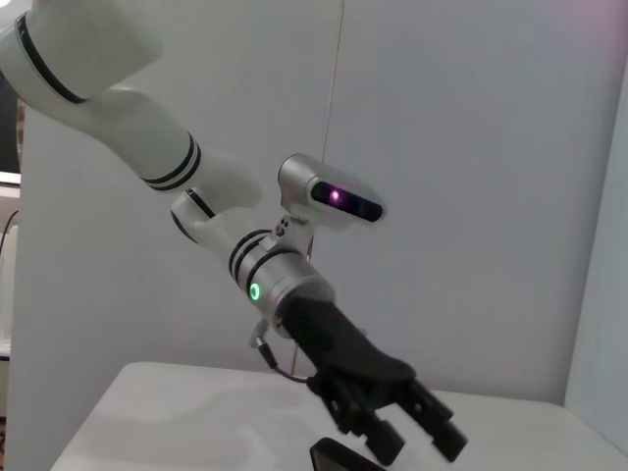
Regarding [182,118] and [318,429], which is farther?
[182,118]

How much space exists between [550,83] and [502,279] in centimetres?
25.5

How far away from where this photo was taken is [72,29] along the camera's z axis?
14.73 inches

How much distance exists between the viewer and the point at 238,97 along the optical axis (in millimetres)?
734

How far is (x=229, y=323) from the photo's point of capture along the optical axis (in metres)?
0.769

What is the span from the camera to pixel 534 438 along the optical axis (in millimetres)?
676

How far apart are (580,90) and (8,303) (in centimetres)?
168.9

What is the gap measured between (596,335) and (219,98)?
0.554 m

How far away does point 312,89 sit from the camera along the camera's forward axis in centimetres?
73.7

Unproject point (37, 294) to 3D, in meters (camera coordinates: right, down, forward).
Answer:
(-0.359, 0.073, 0.762)

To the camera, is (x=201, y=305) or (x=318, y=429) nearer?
(x=318, y=429)

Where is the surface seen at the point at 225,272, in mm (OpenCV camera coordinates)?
(-122, 45, 761)

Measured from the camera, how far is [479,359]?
31.22 inches

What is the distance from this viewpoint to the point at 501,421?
2.320 ft

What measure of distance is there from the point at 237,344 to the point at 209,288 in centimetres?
8.2

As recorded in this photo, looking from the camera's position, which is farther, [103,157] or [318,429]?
[103,157]

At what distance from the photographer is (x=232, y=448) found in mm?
576

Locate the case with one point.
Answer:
(339,457)
